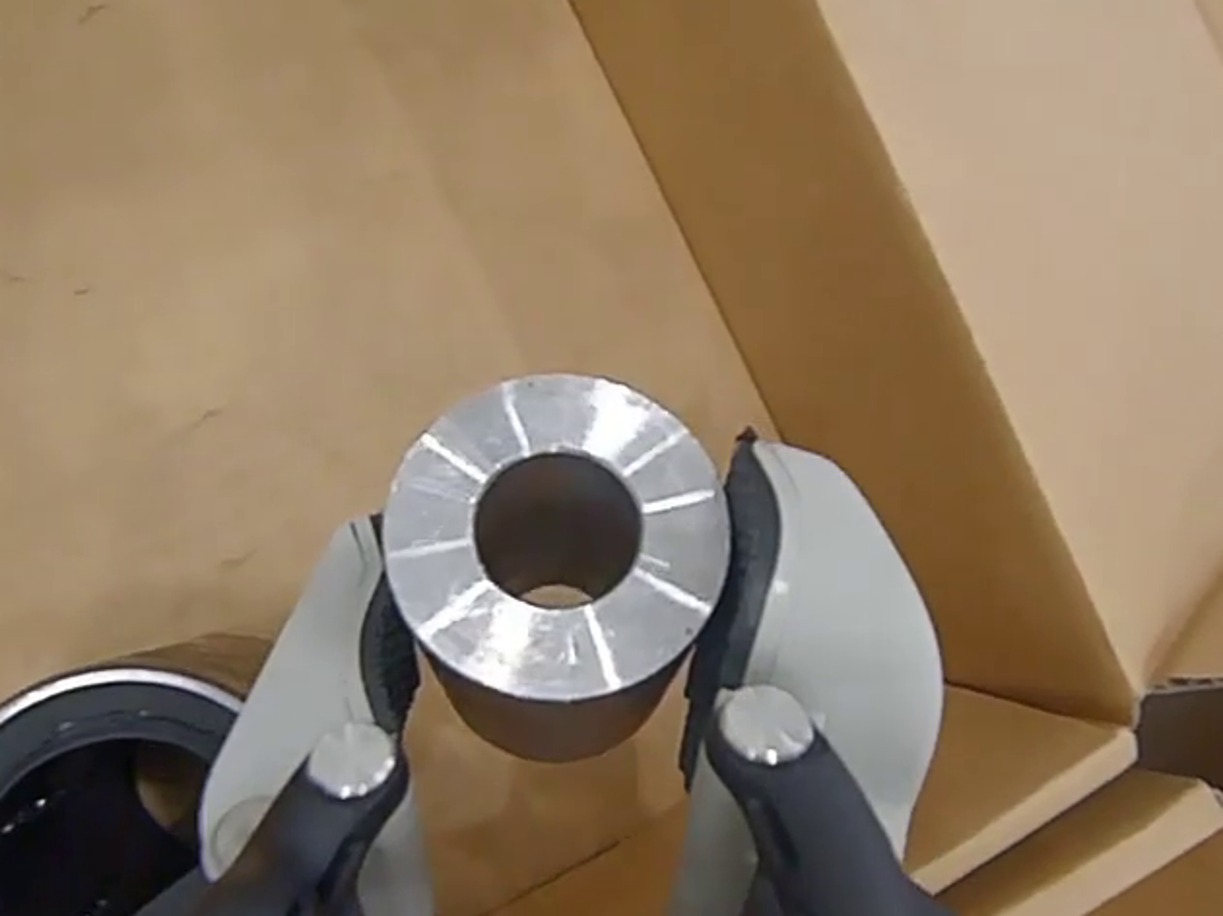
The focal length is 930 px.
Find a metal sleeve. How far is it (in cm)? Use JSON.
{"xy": [544, 687], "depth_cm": 10.1}
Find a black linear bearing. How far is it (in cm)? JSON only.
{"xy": [61, 829], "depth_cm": 12.2}
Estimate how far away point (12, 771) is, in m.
0.115
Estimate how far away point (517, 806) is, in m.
0.189
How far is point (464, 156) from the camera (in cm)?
19.4
